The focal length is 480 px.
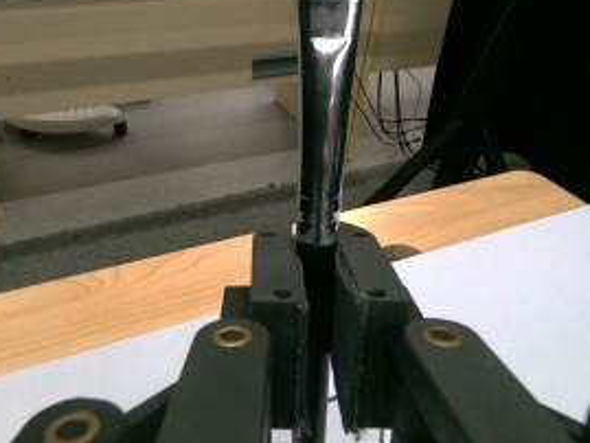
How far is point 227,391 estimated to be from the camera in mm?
59

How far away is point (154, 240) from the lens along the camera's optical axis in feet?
4.395

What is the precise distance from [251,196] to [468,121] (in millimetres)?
689

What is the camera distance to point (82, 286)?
0.368 meters

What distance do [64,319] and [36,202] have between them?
4.133 feet

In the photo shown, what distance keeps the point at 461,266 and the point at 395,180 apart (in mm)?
1135

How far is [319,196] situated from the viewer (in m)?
0.091

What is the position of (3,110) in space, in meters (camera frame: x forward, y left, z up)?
(1.147, 0.732, 0.279)

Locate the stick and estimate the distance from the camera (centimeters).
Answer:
(325, 112), 8.4 centimeters

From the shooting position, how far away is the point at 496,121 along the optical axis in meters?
1.463

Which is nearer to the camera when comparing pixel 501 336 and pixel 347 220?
pixel 501 336

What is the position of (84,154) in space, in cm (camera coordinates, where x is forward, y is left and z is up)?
(166.1, 75.6, 24.0)

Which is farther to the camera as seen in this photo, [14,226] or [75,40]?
[14,226]

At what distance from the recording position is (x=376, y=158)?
5.962 feet

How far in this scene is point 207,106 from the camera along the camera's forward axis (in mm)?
2040

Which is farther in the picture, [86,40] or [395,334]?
[86,40]

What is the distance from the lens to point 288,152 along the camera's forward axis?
1.795m

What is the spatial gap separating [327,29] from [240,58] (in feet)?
4.491
